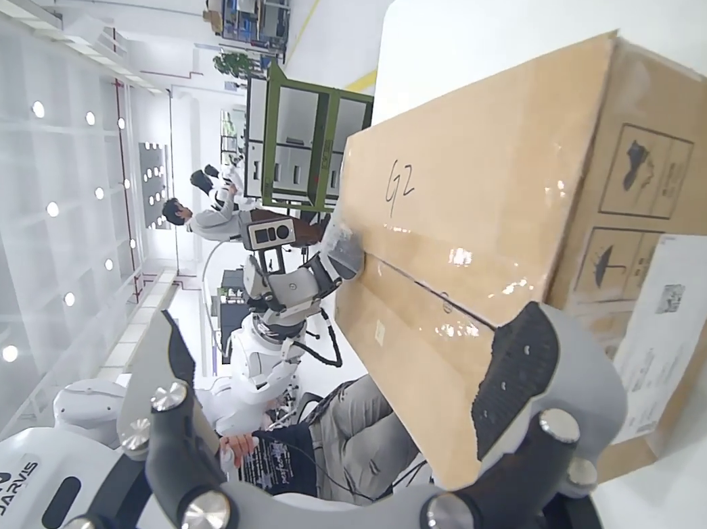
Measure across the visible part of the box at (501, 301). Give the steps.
Real span ~ 24.0 cm
Endpoints: (425, 456), (630, 43)
Span in the image = sqrt((630 - 425)**2 + (456 - 43)**2) = 461 px
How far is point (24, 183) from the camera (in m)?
4.233
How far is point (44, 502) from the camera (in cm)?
35.2
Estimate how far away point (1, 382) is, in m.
3.870
